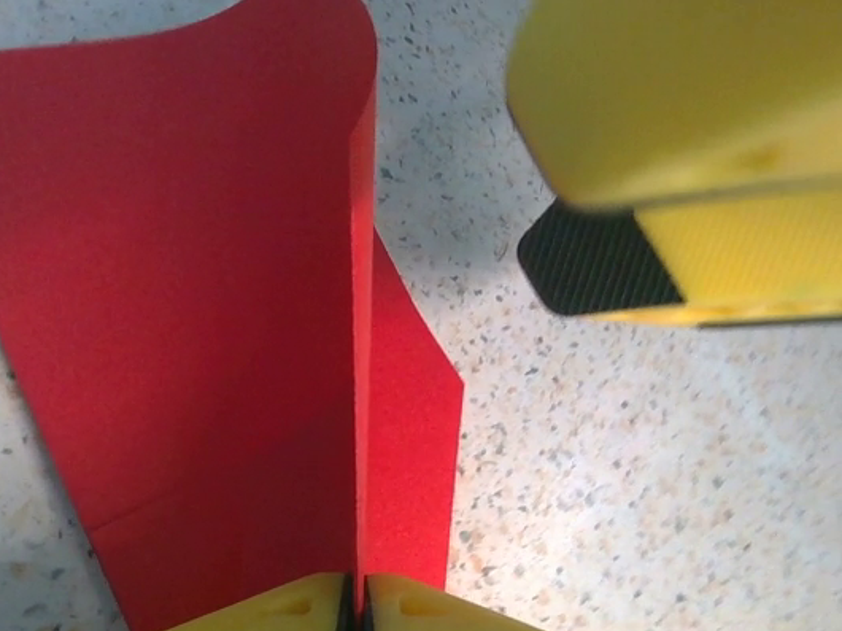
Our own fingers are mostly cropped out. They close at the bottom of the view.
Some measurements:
Query: Test item: indicate whether the red paper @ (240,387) is located left or right of the gripper.
Result: left
Query: How far away does the red paper sit from the point where this was shot? Answer in cm. Number only.
Result: 12.7
Query: In its own camera frame, must the tool tip rise or drop to point straight at the red paper?
Result: up
